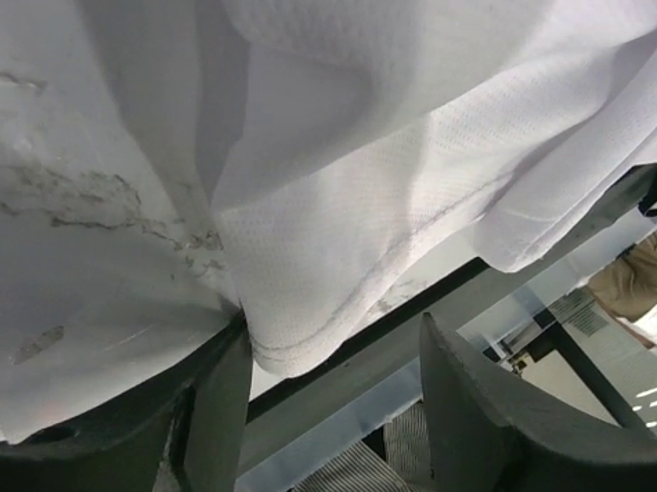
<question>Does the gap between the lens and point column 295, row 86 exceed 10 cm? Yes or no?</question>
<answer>no</answer>
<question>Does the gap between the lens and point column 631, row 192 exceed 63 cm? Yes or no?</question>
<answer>no</answer>
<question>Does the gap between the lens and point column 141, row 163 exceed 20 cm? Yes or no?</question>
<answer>no</answer>
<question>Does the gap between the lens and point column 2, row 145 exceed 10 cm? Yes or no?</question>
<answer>no</answer>
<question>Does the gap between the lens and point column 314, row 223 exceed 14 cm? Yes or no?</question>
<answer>no</answer>
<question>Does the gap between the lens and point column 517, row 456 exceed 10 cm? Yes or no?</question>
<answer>no</answer>
